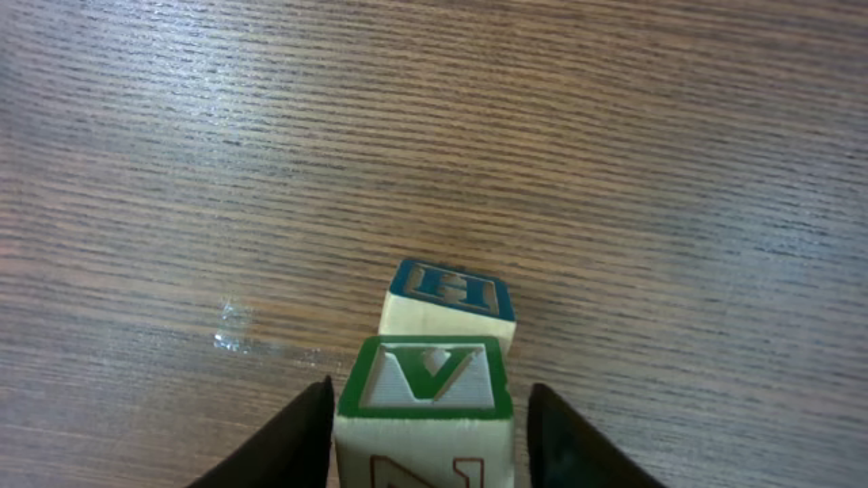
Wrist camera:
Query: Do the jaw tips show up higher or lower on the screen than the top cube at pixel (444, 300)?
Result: Lower.
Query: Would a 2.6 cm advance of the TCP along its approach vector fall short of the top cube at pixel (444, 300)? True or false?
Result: False.
